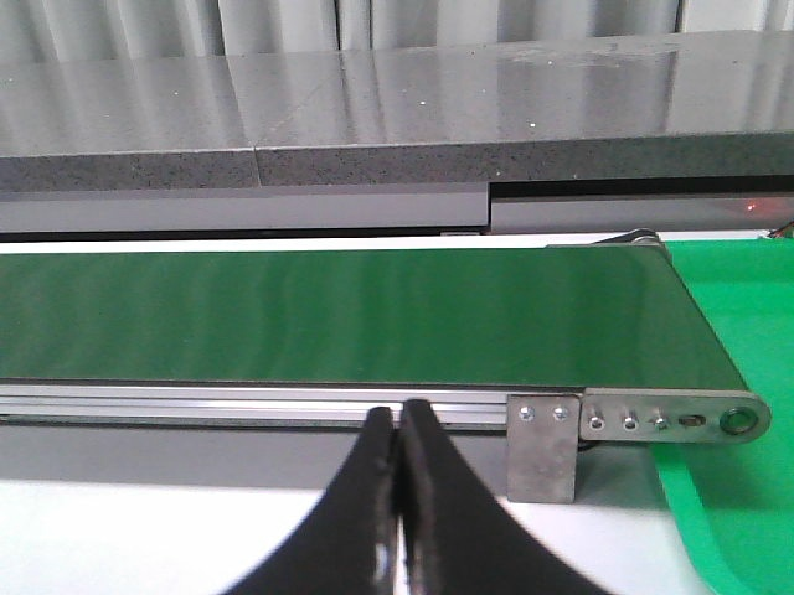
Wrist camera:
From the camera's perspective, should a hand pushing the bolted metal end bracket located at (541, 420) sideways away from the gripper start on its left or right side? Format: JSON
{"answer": "left"}

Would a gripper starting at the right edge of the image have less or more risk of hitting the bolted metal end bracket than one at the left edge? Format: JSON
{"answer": "more"}

